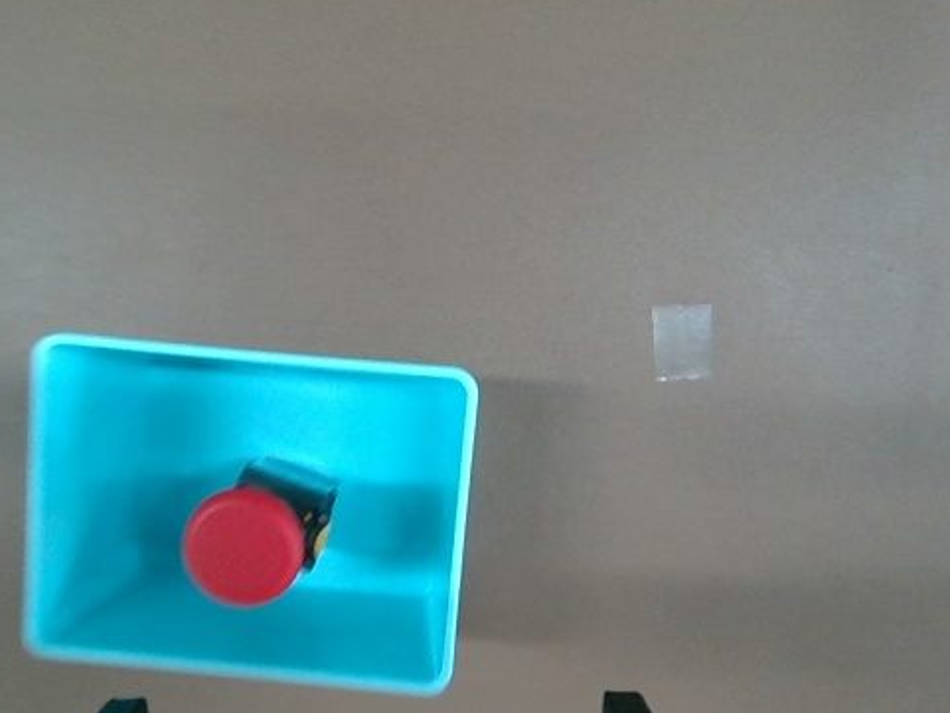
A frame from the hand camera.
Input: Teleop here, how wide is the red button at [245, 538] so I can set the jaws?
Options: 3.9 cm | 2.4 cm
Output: 3.9 cm
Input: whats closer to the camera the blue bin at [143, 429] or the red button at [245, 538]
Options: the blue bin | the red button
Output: the red button
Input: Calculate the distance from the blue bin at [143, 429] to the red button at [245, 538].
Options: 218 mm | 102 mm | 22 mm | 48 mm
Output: 102 mm
